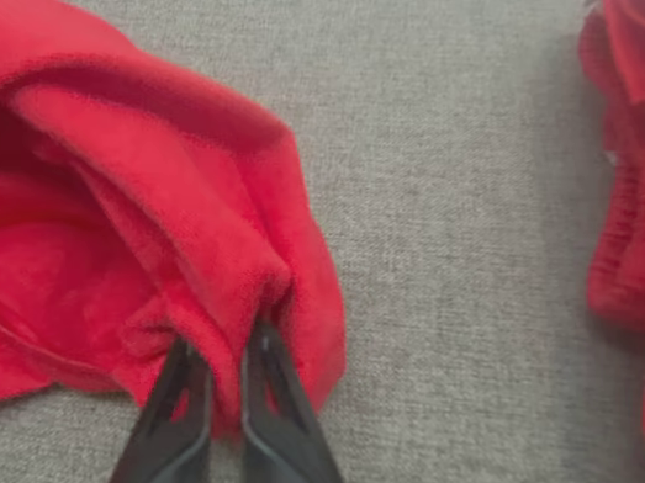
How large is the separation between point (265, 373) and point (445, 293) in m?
0.06

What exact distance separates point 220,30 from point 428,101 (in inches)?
2.78

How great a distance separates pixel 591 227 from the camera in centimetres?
15.2

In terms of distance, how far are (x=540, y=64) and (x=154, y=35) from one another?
0.12 metres

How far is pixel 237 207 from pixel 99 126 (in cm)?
2.7

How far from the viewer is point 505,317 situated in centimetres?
13.5

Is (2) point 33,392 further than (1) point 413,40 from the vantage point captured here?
No

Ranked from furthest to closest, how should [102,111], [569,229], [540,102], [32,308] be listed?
[540,102], [569,229], [32,308], [102,111]

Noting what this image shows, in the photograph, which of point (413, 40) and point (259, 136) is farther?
point (413, 40)

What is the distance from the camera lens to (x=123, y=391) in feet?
0.39

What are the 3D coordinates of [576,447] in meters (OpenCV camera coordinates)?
(0.046, 0.039, 0.120)

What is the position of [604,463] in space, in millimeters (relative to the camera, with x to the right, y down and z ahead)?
(51, 41, 118)

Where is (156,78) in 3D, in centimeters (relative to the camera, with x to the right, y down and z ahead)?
(-2.7, -2.6, 9.6)

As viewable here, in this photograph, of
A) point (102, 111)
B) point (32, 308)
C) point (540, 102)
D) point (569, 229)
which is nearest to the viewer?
point (102, 111)

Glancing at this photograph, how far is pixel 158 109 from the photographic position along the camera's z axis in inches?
3.93

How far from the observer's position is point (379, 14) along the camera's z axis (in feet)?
0.68

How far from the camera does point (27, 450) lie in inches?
4.34

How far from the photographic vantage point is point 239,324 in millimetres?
94

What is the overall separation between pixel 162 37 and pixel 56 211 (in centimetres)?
9.3

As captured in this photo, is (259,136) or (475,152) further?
(475,152)

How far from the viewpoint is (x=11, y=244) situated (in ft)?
0.39

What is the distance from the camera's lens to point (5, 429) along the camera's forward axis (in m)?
0.11

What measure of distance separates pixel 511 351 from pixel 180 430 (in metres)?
0.08
